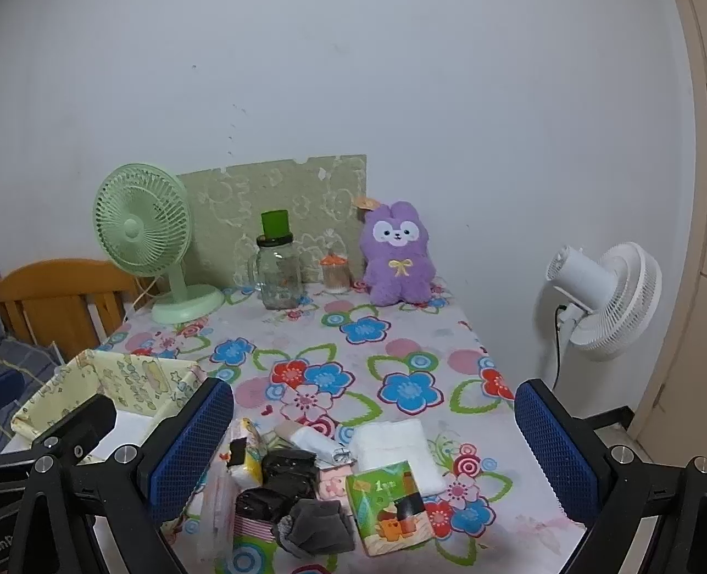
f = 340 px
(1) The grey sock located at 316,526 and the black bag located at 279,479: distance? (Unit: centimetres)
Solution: 5.2cm
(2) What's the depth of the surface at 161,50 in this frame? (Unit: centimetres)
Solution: 57.0cm
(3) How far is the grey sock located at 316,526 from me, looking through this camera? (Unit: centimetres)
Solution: 20.2cm
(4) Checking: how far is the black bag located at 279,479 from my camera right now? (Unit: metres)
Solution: 0.238m
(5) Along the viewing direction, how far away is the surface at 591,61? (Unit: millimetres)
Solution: 563mm
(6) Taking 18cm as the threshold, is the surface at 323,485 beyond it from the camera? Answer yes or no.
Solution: yes
